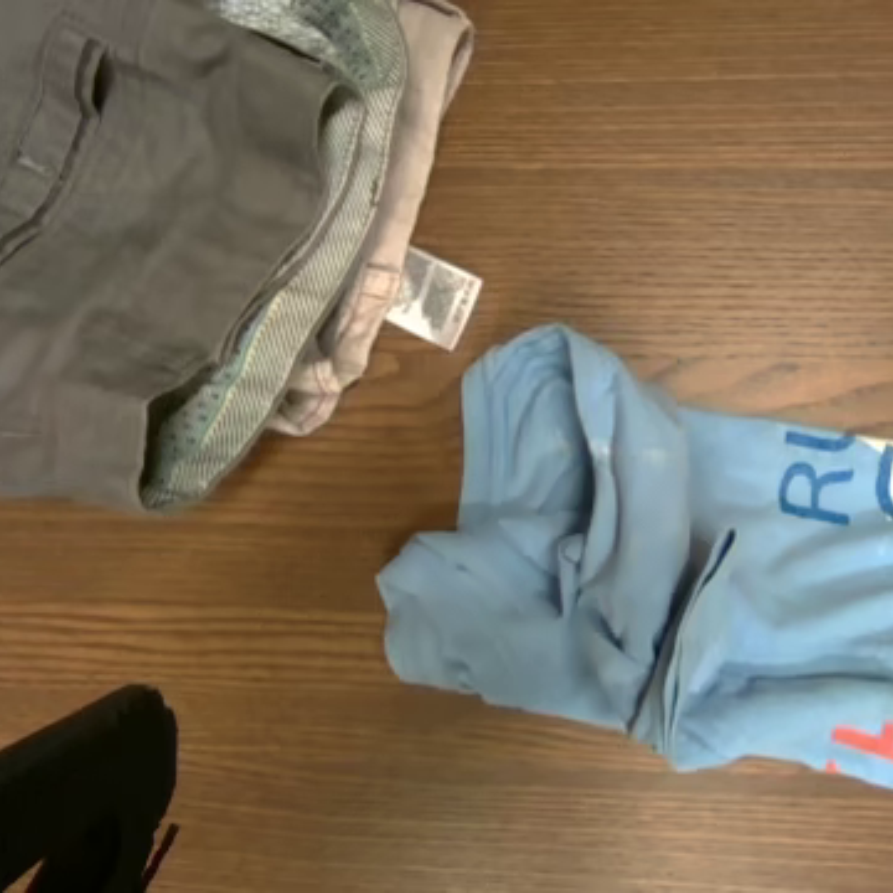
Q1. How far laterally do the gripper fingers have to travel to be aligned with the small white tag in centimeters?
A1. Just about 5.7 cm to the left.

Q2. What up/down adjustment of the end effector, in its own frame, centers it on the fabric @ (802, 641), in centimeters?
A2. Move 14.5 cm down.

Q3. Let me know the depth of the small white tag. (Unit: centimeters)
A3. Its depth is about 37.8 cm.

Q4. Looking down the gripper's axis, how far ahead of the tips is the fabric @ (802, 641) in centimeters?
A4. Around 19.2 cm to go.

